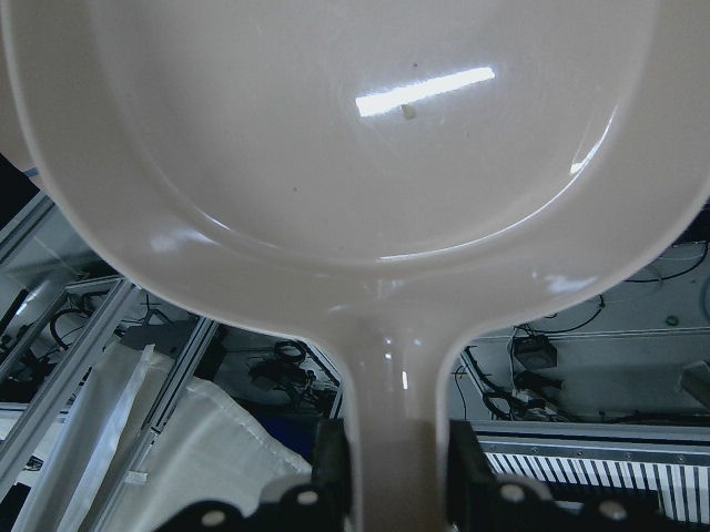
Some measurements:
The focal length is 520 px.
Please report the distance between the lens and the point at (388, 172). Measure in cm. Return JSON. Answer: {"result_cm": 21.3}
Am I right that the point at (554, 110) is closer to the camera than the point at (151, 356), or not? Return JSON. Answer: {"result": true}
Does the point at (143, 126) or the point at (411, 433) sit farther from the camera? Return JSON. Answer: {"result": "point at (143, 126)"}
